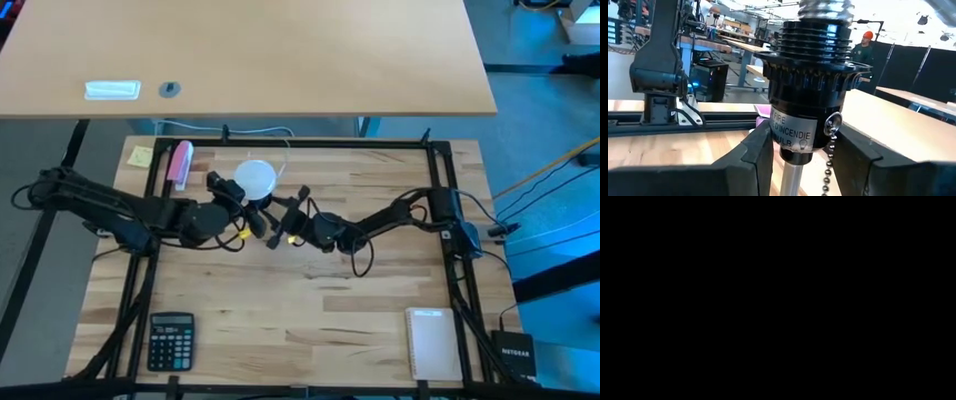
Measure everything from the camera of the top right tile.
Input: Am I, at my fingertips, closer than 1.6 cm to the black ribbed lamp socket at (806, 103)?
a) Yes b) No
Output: b) No
